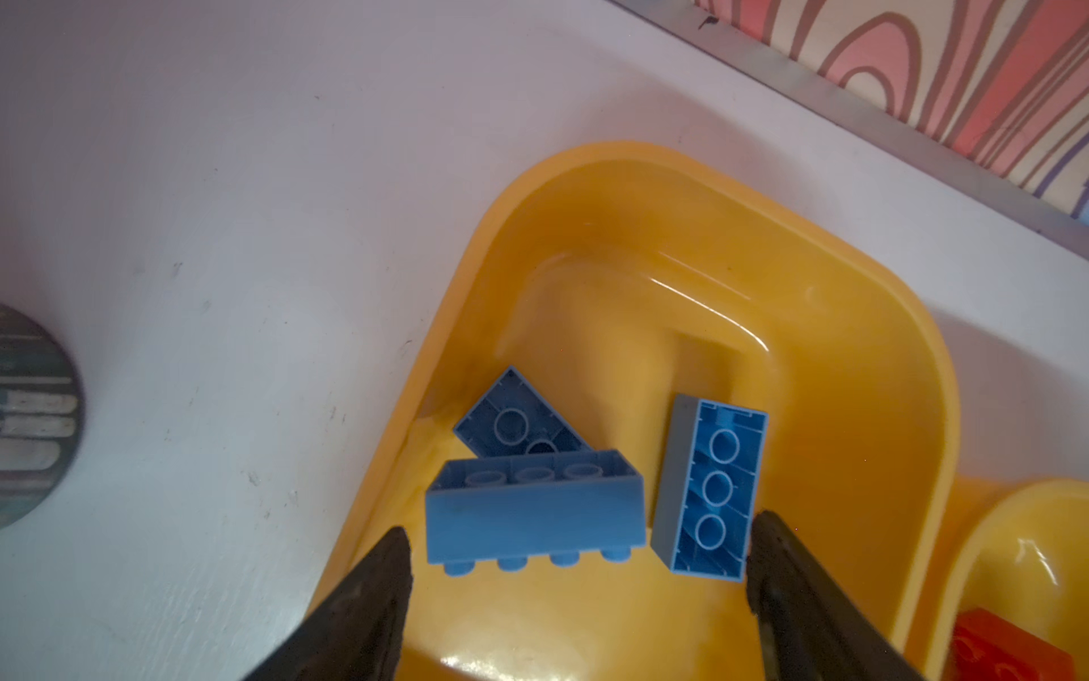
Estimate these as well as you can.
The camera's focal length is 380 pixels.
[request] Compared with 81 mm, is the blue brick at (709, 478) wider? True or false?
[reply] False.
[request] Answer down or up: on screen, which way is the yellow tray at (641, 282) from the blue brick at (709, 478)?
[reply] up
